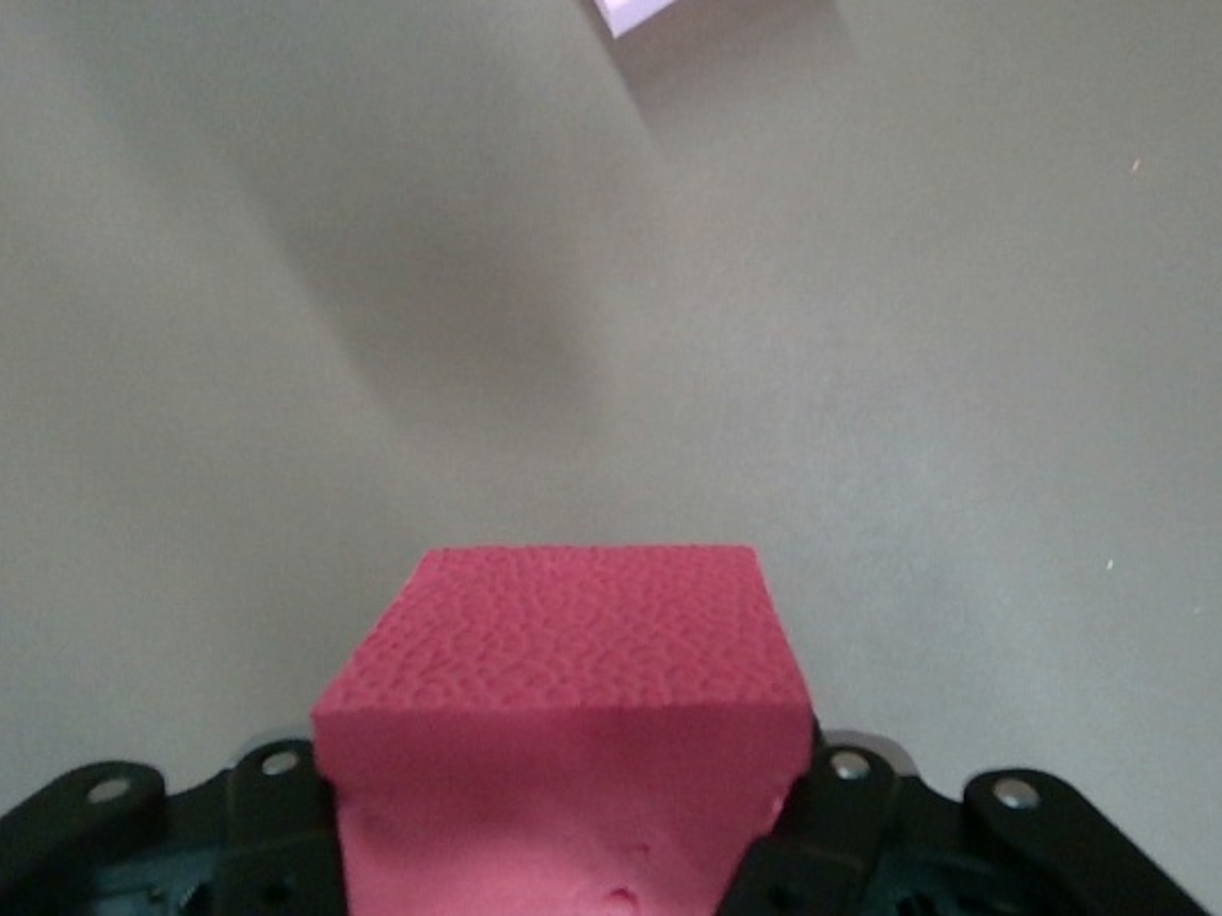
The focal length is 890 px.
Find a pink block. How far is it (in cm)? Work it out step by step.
Pixel: (567, 732)
Edge pixels: (316, 730), (812, 730)
Size in pixels = 812 - 316 = 496 px
True size: about 6.1 cm
Distance from the camera = focal length * true size / size in pixels = 890 * 6.1 / 496 = 10.9 cm
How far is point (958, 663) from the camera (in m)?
0.308
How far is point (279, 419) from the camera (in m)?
0.283
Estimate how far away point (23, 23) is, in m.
0.252
